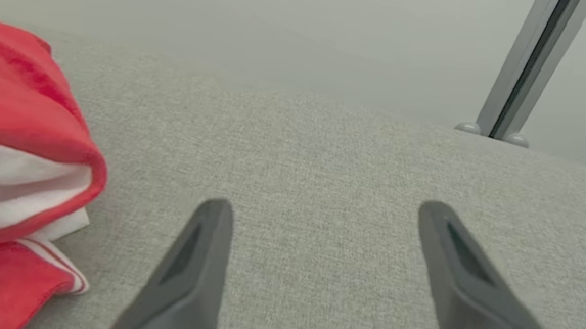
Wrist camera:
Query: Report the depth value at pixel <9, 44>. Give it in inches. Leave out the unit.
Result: 8
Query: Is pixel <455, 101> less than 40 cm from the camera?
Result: no
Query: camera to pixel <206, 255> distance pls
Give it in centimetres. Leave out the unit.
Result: 9
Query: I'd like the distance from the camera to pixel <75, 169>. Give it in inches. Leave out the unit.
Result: 7
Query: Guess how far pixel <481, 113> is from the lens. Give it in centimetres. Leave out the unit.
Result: 70
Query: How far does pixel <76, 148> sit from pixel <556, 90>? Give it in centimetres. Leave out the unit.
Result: 67
